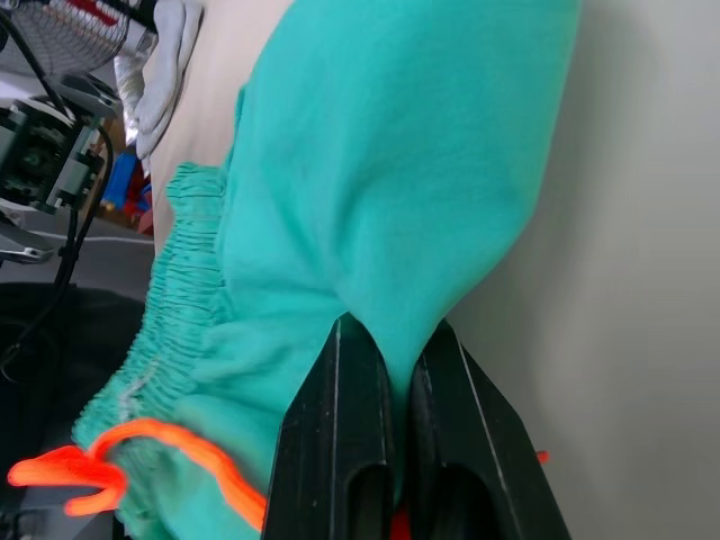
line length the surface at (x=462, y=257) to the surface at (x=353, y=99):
3.2 centimeters
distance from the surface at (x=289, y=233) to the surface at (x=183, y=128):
36.4 centimeters
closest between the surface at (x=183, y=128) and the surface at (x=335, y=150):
the surface at (x=335, y=150)
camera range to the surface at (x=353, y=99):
7.4 centimeters
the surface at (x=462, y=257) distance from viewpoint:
7.1 centimeters
